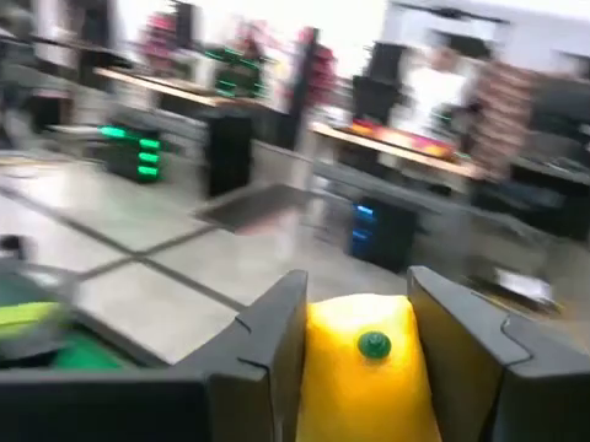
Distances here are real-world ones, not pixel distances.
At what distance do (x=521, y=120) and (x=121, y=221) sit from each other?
2.971m

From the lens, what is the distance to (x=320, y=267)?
2707mm

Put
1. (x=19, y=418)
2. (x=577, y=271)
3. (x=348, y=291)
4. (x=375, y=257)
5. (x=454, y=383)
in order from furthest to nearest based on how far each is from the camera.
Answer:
(x=577, y=271) > (x=375, y=257) > (x=348, y=291) > (x=454, y=383) > (x=19, y=418)

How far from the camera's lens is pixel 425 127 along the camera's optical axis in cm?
289.3

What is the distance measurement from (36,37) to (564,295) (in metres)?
4.636

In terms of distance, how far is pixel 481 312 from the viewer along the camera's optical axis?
75 mm

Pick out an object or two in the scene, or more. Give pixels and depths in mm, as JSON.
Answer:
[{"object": "yellow lemon", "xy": [365, 367], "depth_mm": 87}]

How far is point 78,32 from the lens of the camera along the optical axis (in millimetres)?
3674

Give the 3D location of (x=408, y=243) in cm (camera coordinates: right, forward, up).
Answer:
(75.0, 262.4, -14.9)

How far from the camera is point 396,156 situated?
9.424 feet

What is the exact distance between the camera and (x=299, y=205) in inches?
148.11

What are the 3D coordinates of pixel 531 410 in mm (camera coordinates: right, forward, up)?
(32, 53, -26)

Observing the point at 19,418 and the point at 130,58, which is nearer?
the point at 19,418

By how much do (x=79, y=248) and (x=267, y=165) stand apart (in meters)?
2.130

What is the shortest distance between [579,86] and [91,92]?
4187 millimetres

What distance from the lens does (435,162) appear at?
2570mm

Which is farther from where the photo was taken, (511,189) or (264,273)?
(511,189)

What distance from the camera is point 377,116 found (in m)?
2.987
